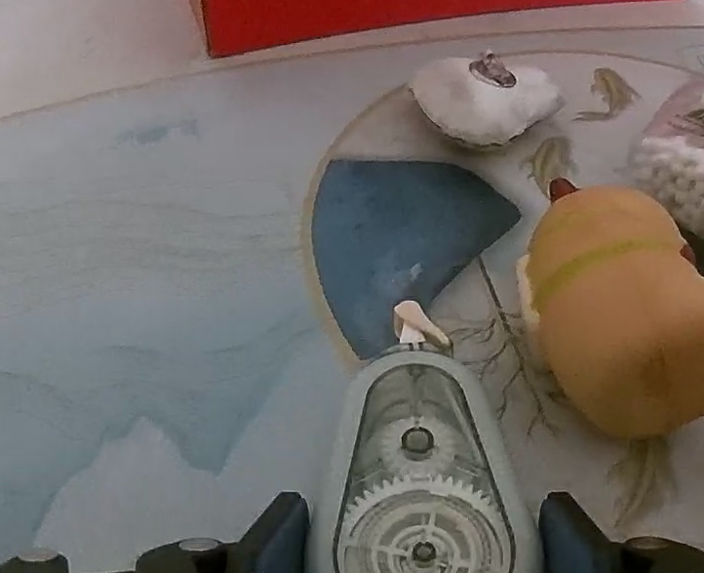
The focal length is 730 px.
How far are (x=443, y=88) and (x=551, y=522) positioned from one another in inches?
6.83

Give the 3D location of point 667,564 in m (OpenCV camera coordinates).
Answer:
(0.045, 0.040, 0.093)

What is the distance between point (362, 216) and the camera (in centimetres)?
24.2

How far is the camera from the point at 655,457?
17.4 centimetres

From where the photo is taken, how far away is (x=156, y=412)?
0.625 ft

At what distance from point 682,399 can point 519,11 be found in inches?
10.23

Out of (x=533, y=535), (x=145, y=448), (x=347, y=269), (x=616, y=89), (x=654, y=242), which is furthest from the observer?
(x=616, y=89)

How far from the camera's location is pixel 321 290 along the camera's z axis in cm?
22.0

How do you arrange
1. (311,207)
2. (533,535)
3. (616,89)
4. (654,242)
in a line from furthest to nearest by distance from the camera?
(616,89)
(311,207)
(654,242)
(533,535)

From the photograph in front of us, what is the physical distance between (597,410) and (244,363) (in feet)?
0.32

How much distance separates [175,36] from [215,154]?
111 mm

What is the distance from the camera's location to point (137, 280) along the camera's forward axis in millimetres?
226

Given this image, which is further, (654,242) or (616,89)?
(616,89)

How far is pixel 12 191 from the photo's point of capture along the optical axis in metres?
0.26

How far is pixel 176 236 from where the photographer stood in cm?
23.9

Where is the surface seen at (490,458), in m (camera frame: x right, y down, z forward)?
(0.027, 0.034, 0.141)

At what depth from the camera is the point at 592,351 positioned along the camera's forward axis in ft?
0.51

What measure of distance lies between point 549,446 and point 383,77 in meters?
0.19

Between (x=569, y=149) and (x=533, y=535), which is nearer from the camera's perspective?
(x=533, y=535)

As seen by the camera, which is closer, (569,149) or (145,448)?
(145,448)

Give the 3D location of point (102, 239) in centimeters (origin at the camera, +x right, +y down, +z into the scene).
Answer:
(-8.5, -1.7, 24.0)

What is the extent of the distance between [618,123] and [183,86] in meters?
0.18

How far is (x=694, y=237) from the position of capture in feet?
0.74
